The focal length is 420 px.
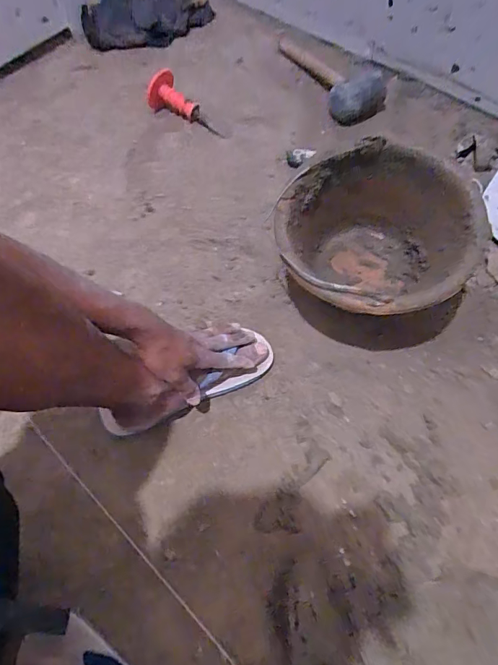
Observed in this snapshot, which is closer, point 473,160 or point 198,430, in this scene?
point 198,430

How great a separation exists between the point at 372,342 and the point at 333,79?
1.596ft

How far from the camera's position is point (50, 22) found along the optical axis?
938 millimetres

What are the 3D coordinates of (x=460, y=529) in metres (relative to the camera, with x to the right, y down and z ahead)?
(0.265, 0.247, 0.530)

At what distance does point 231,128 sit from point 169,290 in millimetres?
392

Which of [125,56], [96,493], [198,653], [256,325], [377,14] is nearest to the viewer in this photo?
[198,653]

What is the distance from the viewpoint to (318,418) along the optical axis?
595 mm

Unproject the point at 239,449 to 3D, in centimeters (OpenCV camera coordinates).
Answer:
(-1.3, 16.2, 58.3)

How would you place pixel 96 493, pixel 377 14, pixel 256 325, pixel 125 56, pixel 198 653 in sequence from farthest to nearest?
1. pixel 125 56
2. pixel 377 14
3. pixel 256 325
4. pixel 96 493
5. pixel 198 653

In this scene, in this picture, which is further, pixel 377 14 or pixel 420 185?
pixel 377 14

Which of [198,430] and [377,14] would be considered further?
[377,14]

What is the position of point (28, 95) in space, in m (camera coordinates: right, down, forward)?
(-0.433, -0.464, 0.828)

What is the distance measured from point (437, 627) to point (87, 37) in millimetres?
1222

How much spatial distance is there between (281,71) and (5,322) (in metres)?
0.770

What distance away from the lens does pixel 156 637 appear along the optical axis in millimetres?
497

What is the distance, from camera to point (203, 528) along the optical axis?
543 mm

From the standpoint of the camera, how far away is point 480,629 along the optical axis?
462 mm

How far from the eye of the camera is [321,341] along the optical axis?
2.113 feet

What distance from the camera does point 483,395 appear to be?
1.932 feet

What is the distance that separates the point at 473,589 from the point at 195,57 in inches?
38.89

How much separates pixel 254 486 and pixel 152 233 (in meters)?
0.456

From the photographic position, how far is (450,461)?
56.1 cm

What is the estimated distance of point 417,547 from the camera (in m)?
0.524
